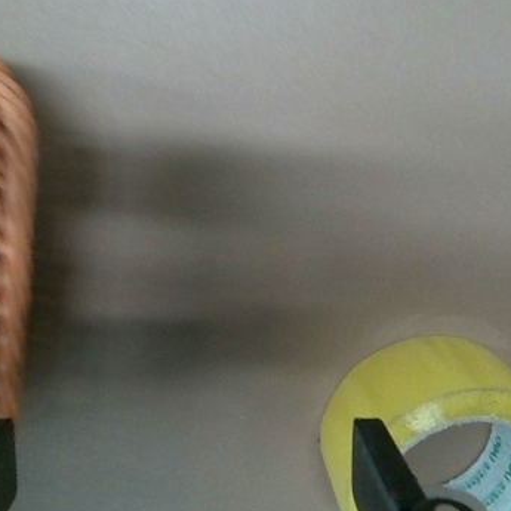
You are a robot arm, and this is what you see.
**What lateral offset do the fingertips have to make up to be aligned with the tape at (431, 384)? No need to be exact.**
Right 10 cm.

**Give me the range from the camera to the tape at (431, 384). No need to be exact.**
Roughly 24 cm.

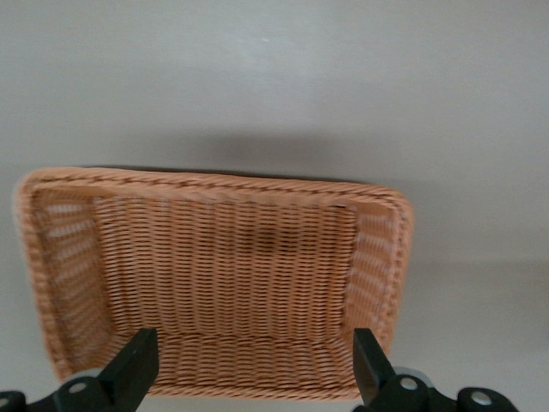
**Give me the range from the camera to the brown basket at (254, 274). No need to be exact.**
Roughly 37 cm.

